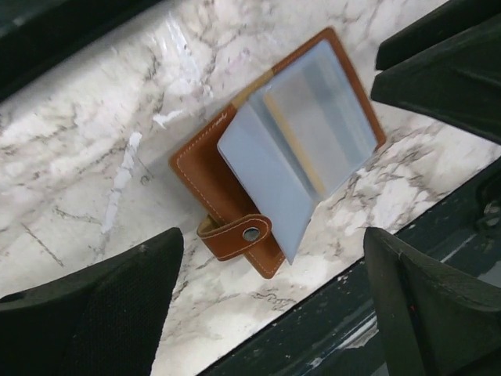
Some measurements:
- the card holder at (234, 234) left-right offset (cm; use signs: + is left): +2.3
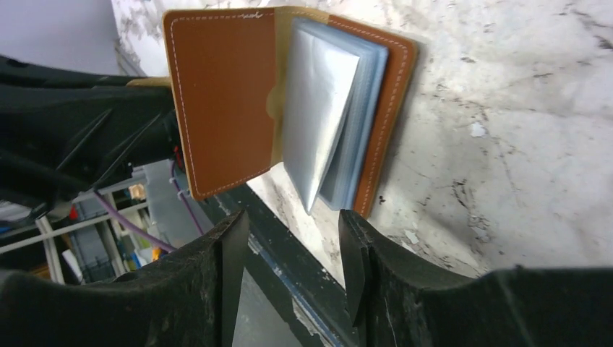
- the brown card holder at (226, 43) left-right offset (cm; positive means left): +3.3
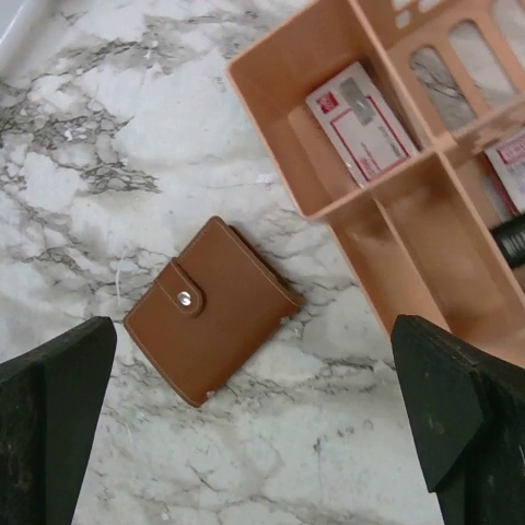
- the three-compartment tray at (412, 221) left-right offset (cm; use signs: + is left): -8.5
